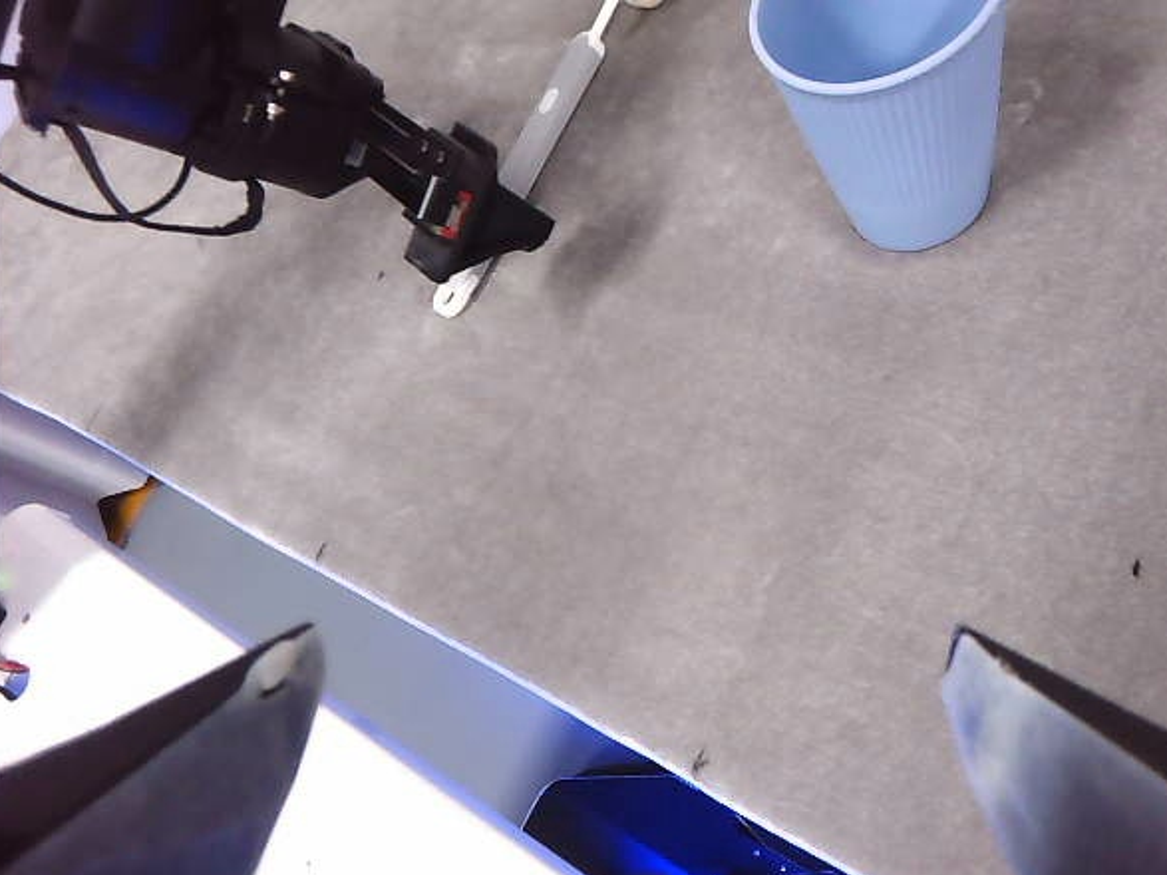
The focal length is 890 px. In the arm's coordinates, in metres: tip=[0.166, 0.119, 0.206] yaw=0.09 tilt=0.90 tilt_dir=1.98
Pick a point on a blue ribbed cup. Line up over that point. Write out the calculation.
Blue ribbed cup: at (887, 80)
Where the gripper would land: (850, 806)
Gap right in the image ≈ 0.048 m
Gap up in the image ≈ 0.188 m
Image right, in the arm's axes = (cos(yaw), sin(yaw)) = (cos(0.09), sin(0.09)) = (0.996, 0.090)
Image up, in the arm's axes = (-sin(yaw), cos(yaw)) = (-0.090, 0.996)
Move = gap right × image right + gap up × image up = 0.048 × (0.996, 0.090) + 0.188 × (-0.090, 0.996) = (0.031, 0.192) m
New position = tip + move = (0.166, 0.119) + (0.031, 0.192) = (0.197, 0.311) m
Length of the move = √(0.031² + 0.192²) = 0.194 m
Lined up before the move (within 0.02 m)? 0.194 ≥ 0.02, so no
